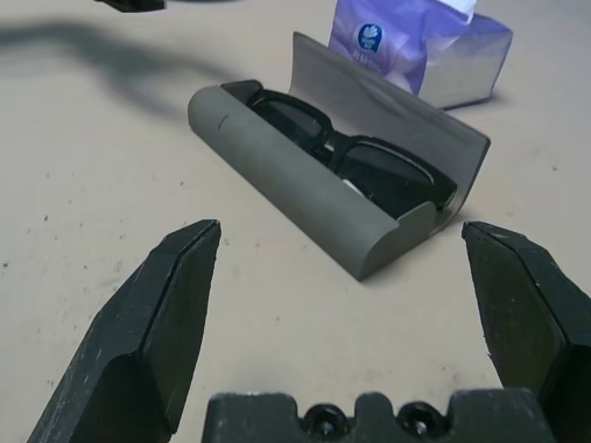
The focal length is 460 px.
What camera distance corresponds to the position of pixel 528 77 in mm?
449

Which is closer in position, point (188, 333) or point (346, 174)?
point (188, 333)

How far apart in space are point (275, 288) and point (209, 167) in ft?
0.291

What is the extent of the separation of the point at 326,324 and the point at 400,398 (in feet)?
0.124

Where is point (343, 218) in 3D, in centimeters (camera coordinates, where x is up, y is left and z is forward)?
(0.2, -2.2, 20.2)

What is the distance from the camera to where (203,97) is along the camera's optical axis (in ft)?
0.858

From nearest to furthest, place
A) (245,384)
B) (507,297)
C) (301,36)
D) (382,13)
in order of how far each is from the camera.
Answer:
(507,297) < (245,384) < (301,36) < (382,13)

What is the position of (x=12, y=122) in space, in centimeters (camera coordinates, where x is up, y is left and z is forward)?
(5.5, 15.7, 24.8)

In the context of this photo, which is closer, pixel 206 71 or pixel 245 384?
pixel 245 384

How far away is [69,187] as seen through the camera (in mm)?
217

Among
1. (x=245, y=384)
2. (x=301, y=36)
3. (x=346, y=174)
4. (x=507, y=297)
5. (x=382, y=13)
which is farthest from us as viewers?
(x=382, y=13)

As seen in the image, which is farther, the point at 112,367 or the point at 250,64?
the point at 250,64

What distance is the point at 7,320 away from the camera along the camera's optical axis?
160mm

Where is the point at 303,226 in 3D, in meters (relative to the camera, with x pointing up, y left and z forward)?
(-0.002, -0.005, 0.220)

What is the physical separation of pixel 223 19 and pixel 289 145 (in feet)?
0.866

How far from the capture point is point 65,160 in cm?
23.2

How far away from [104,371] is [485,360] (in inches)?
6.08

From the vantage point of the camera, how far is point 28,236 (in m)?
0.190

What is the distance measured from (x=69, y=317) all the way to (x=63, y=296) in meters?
0.011

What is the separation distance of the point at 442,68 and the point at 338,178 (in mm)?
170

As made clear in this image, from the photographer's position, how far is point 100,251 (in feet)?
0.626

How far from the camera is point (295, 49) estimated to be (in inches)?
11.57

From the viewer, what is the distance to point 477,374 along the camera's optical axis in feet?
0.577
